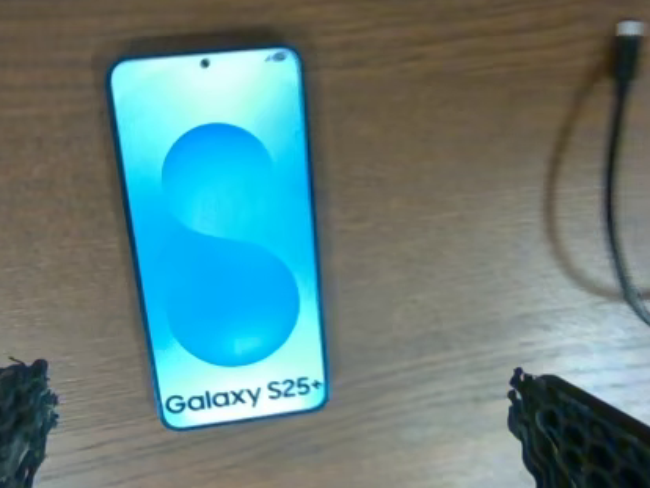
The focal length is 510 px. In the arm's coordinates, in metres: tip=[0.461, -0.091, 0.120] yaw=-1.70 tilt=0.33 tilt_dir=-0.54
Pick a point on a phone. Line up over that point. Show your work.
Phone: pixel (209, 107)
Where the gripper would land: (252, 254)
Error right in the picture ~ -0.017 m
Error up in the picture ~ 0.059 m
Picture right, in the arm's axes = (cos(yaw), sin(yaw)) = (cos(-1.70), sin(-1.70)) = (-0.129, -0.992)
Picture up, in the arm's axes = (-sin(yaw), cos(yaw)) = (0.992, -0.129)
Move = error right * picture right + error up * picture up = -0.017 * (-0.129, -0.992) + 0.059 * (0.992, -0.129) = (0.061, 0.009) m
Goal = tip + move = (0.461, -0.091) + (0.061, 0.009) = (0.522, -0.082) m
Distance to move = sqrt(0.061**2 + 0.009**2) = 0.062 m
Lined up before the move (within 0.02 m)? 0.062 >= 0.02, so no
